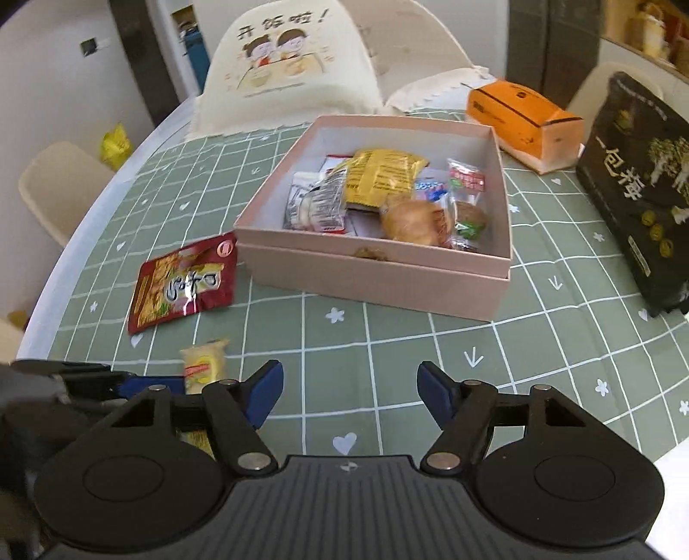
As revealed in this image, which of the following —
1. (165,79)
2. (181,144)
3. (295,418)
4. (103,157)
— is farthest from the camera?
(165,79)

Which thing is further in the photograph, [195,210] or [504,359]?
[195,210]

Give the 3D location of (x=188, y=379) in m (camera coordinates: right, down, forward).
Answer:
(-0.116, 0.063, 0.205)

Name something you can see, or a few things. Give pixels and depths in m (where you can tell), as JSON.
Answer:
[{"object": "long yellow snack packet", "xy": [206, 366], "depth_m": 0.212}, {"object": "orange carton", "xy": [523, 121], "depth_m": 0.309}, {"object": "red snack pouch", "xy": [183, 280], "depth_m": 0.272}, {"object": "pink box", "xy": [375, 267], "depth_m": 0.214}, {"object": "black bag", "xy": [642, 185]}]

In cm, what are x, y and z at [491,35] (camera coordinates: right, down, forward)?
(84.9, -152.9, 130.7)

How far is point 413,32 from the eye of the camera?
20.77 inches

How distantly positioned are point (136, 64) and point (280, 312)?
11.692ft

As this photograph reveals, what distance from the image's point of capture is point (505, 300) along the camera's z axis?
0.770 feet

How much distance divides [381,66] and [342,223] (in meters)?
0.39

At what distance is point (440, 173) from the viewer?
0.34m

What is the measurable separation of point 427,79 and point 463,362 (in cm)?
54.2

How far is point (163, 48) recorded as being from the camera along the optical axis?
2.48 metres

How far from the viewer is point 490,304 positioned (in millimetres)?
211

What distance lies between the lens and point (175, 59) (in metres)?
2.72

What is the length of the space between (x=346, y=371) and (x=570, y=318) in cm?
18.4

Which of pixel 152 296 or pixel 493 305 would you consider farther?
pixel 152 296

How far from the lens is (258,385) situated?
0.11 meters

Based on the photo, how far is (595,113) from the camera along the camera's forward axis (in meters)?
0.74
